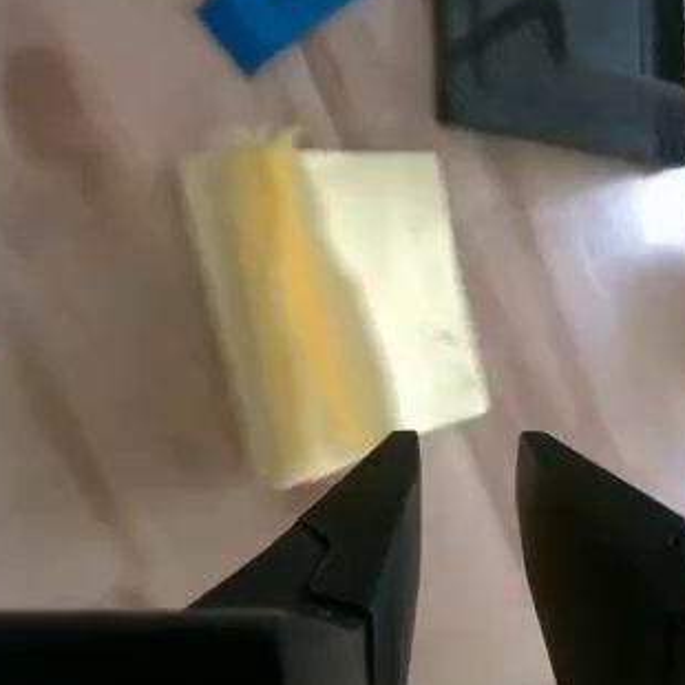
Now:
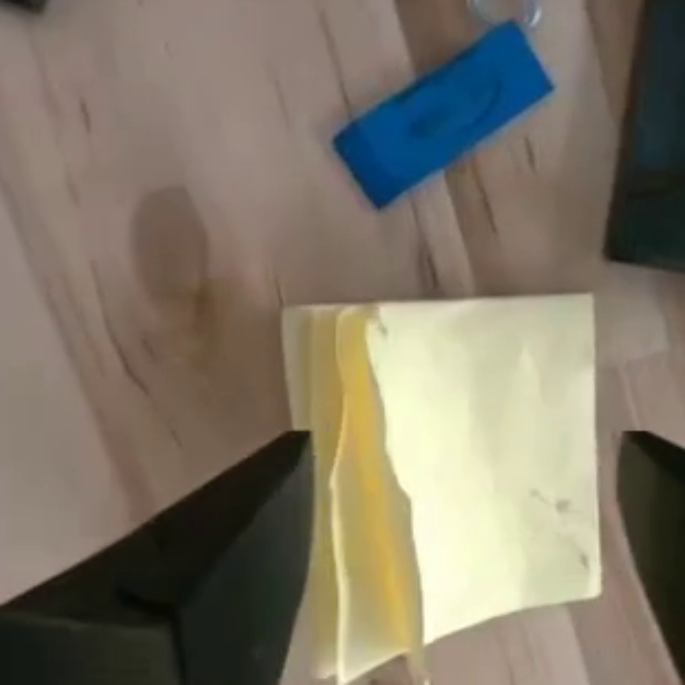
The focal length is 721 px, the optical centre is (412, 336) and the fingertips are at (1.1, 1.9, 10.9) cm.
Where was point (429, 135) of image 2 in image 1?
[285, 7]
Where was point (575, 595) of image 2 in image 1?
[470, 411]
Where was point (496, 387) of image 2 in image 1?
[375, 228]
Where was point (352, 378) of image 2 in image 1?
[283, 188]
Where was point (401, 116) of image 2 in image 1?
out of view
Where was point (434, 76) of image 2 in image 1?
out of view
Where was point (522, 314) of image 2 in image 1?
[384, 165]
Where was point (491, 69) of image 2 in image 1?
out of view
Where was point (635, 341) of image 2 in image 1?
[469, 196]
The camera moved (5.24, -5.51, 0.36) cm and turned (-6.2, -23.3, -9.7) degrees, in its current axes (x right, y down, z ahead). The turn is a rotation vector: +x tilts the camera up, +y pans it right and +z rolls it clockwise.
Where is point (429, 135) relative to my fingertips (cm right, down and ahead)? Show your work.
Match in image 1: (285, 7)
Lens distortion: small
With the camera's turn undone = (285, 7) rotated by (6.2, 23.3, 9.7) degrees = (653, -97)
Disparity in y = -97 - 135 = -232 px
Pixels from centre = -97 - 336 = -433 px
Depth = (focal length * move down - pixels from centre * move ahead) / disparity = (721 * (-5.51) - (-433) * 0.36) / (-232) = (-3972.71 - (-155.88)) / (-232) = -3816.83 / (-232) = 16.5 cm
Right of the camera = (x - centre x) * depth / focal length = (429 - 412) * 16.5 / 721 = 0.4 cm
Down from the camera = (y - centre y) * depth / focal length = (135 - 336) * 16.5 / 721 = -4.6 cm
Offset = (right, down, depth) - fingertips = (0.4, -4.6, 16.5) - (1.1, 1.9, 10.9) = (-0.7, -6.5, 5.6) cm
Is that point where the fingertips would close? no
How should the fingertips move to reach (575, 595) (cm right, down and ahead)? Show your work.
Match in image 1: (470, 411)
Lens distortion: small
With the camera's turn undone = (470, 411) rotated by (6.2, 23.3, 9.7) degrees = (782, 373)
Disparity in y = 373 - 595 = -222 px
Pixels from centre = 373 - 336 = 37 px
Depth = (focal length * move down - pixels from centre * move ahead) / disparity = (721 * (-5.51) - 37 * 0.36) / (-222) = (-3972.71 - 13.32) / (-222) = -3986.03 / (-222) = 18.0 cm
Right of the camera = (x - centre x) * depth / focal length = (575 - 412) * 18.0 / 721 = 4.1 cm
Down from the camera = (y - centre y) * depth / focal length = (595 - 336) * 18.0 / 721 = 6.5 cm
Offset = (right, down, depth) - fingertips = (4.1, 6.5, 18.0) - (1.1, 1.9, 10.9) = (3.0, 4.6, 7.1) cm
Is that point where the fingertips would close? no
